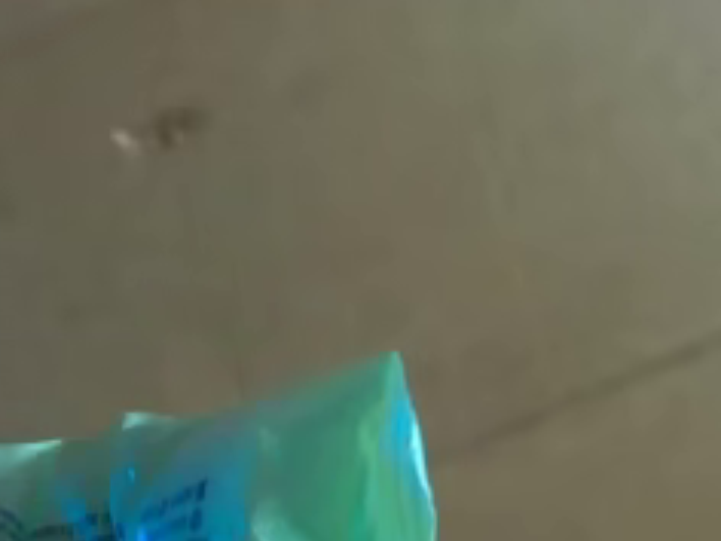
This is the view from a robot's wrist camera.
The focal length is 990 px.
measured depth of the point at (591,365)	24.8 cm
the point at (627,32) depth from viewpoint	24.7 cm
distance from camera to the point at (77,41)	21.7 cm
